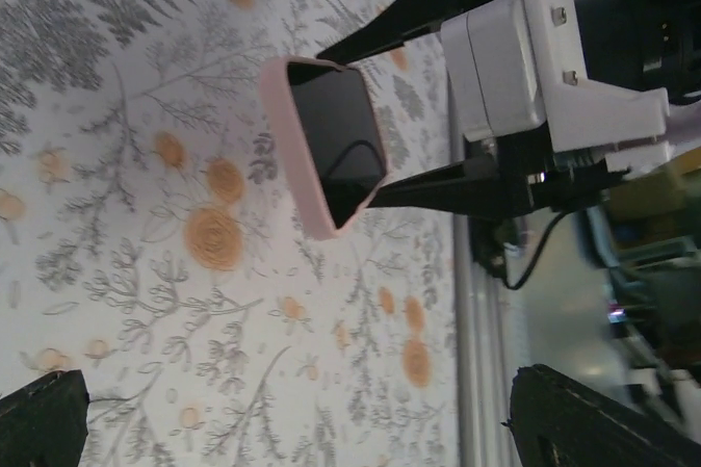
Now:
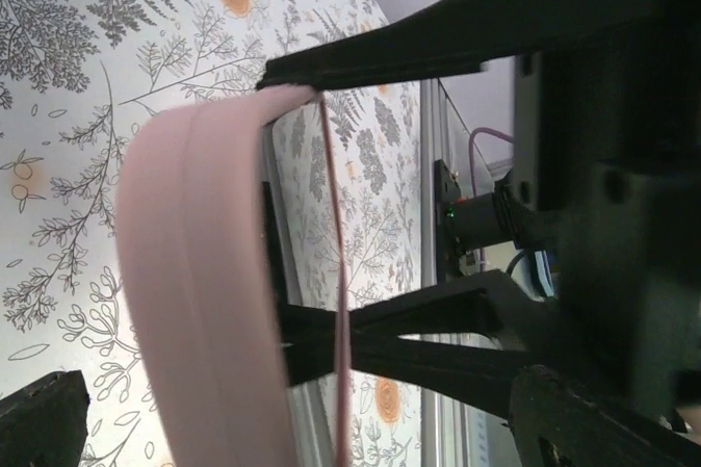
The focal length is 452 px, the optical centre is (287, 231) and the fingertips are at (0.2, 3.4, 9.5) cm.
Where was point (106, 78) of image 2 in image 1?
[118, 76]
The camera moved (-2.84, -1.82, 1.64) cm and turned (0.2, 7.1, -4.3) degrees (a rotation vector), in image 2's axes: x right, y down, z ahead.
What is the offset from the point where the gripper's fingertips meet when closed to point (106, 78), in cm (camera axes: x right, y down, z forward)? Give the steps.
In image 1: (118, 76)
Lens distortion: small
Corrected for the turn = (118, 76) rotated by (-0.2, -7.1, 4.3) degrees = (64, 54)
Parallax in x = 64 - 106 = -42 px
Pixels from centre = 64 - 287 = -223 px
Depth = (focal length * move right - pixels from centre * move ahead) / parallax = (452 * (-2.84) - (-223) * 1.64) / (-42) = (-1283.68 - (-365.72)) / (-42) = -917.96 / (-42) = 21.9 cm
Right of the camera = (x - centre x) * depth / focal length = (106 - 287) * 21.9 / 452 = -8.8 cm
Down from the camera = (y - centre y) * depth / focal length = (78 - 231) * 21.9 / 452 = -7.4 cm
From the fingertips = (right, down, depth) - fingertips = (-8.8, -7.4, 21.9) - (0.2, 3.4, 9.5) = (-9.0, -10.8, 12.4) cm
Between the fingers? no
